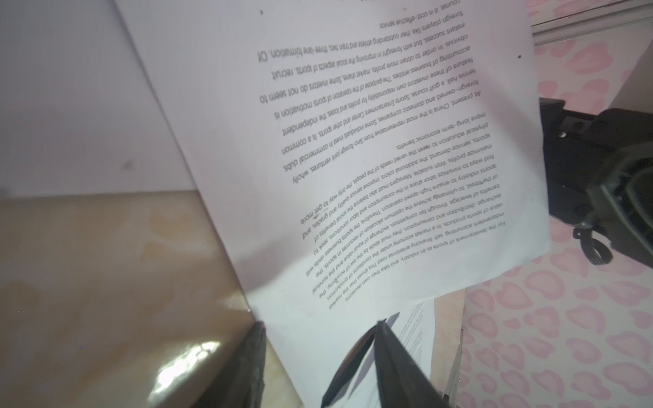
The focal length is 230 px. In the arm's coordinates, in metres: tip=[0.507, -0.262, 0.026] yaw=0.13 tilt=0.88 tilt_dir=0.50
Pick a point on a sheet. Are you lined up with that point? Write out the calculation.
Sheet: at (352, 116)
Spot straight below the gripper: (289, 317)
Error right in the picture ≈ 0.041 m
Error up in the picture ≈ 0.086 m
Picture right, in the arm's axes = (cos(yaw), sin(yaw)) = (cos(0.13), sin(0.13)) = (0.992, 0.130)
Picture up, in the arm's axes = (-sin(yaw), cos(yaw)) = (-0.130, 0.992)
Move = error right × picture right + error up × picture up = 0.041 × (0.992, 0.130) + 0.086 × (-0.130, 0.992) = (0.029, 0.091) m
Target = tip + move = (0.507, -0.262) + (0.029, 0.091) = (0.536, -0.171) m
Length of the move = √(0.029² + 0.091²) = 0.096 m
Lined up (within 0.02 m)? 0.096 ≥ 0.02, so no
